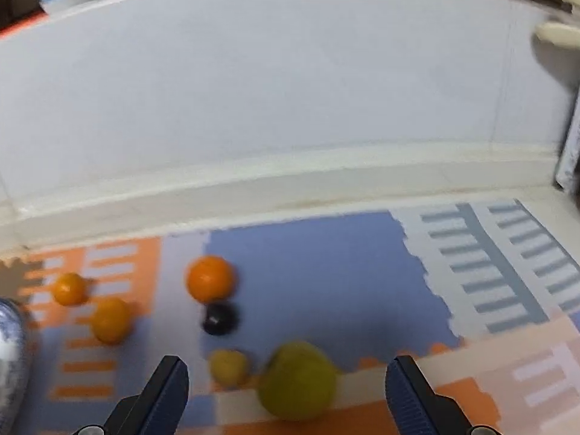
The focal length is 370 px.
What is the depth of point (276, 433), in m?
0.214
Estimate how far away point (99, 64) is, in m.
0.276
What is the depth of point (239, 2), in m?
0.265
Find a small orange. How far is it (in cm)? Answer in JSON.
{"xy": [209, 279], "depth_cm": 28.2}
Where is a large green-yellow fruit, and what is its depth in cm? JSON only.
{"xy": [299, 380], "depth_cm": 19.7}
